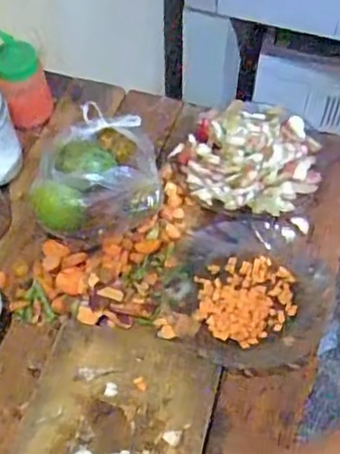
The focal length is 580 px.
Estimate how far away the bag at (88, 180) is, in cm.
68.7
